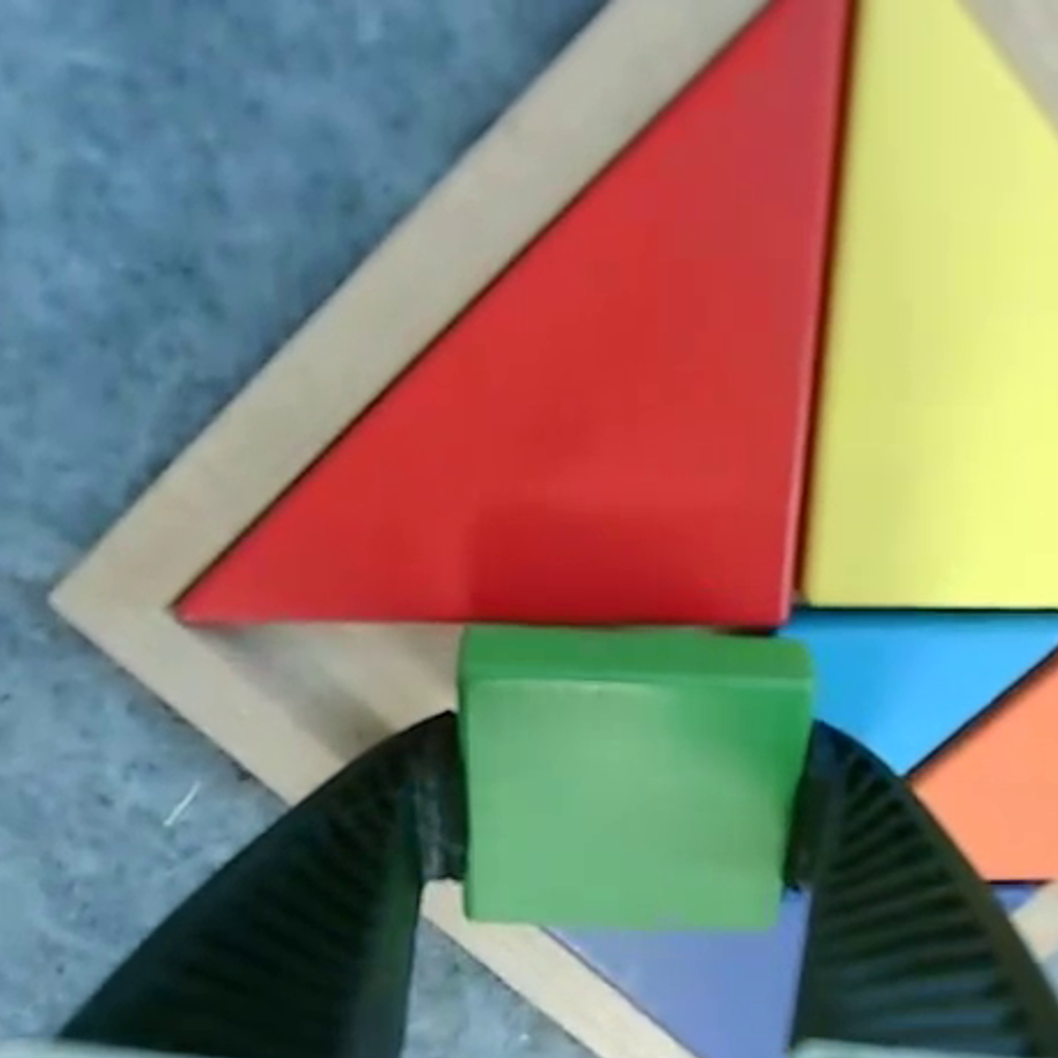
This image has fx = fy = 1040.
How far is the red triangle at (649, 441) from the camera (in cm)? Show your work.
Real size ≈ 4.4 cm
Edges: (494, 287), (791, 582)
Size in pixels = √((791 − 494)² + (582 − 287)²) = 419 px
Distance = focal length × real size ÷ size in pixels = 1040 × 4.4 ÷ 419 = 10.9 cm
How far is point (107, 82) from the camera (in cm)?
10.1
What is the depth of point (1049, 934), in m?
0.137
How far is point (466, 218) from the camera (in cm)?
9.9
